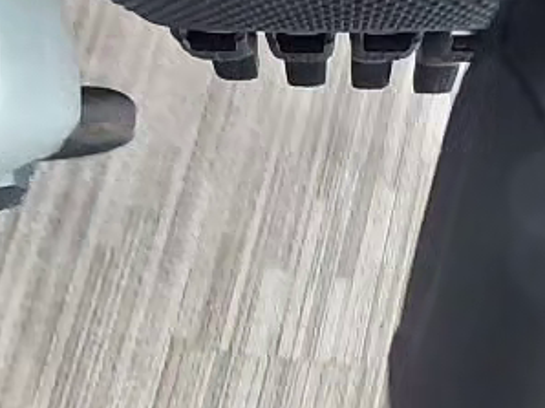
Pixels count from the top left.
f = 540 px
Question: i need the depth for the point at column 132, row 392
Answer: 24.6 inches

Question: How do the point at column 214, row 101 and the point at column 480, row 118 compare, which is closer to the camera?
Answer: the point at column 480, row 118

Question: Tell me the distance from the camera to the point at column 103, row 125.
Answer: 19.5 inches

Question: The point at column 128, row 2 vs the point at column 242, row 216: is the first one farther from the camera? Write 1 for yes and 0 for no.
Answer: 0

Question: I need the actual distance from the point at column 214, row 101 to the point at column 128, row 2, not the on-screen one.
Answer: 21.9 inches

Question: Estimate the camera's range to the point at column 189, row 379.
Answer: 25.6 inches

